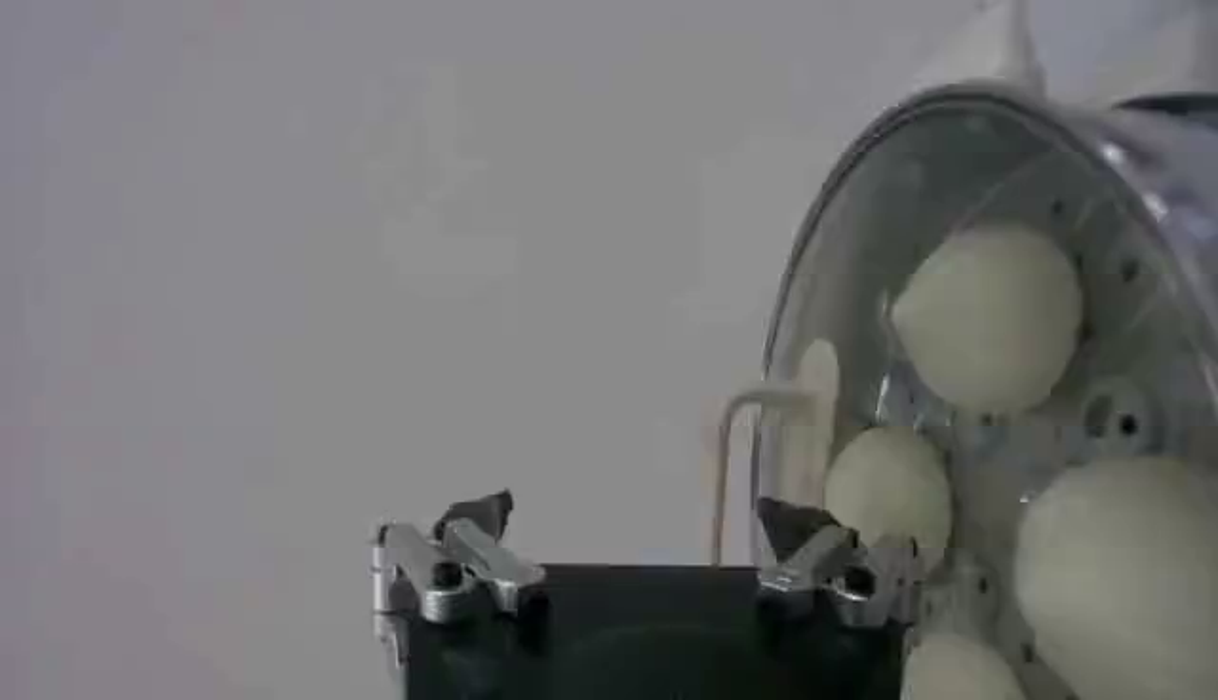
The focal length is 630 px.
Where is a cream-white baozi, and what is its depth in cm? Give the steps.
Position in the image: (986, 309)
Edge pixels: (931, 255), (1058, 382)
Span in pixels = √((1058 - 931)² + (382 - 255)²) = 180 px
Physical span ≈ 6.9 cm
Distance = focal length · physical span / span in pixels = 630 · 6.9 / 180 = 24.1 cm
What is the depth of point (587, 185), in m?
0.520
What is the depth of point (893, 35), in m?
0.515
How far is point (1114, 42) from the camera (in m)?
0.398
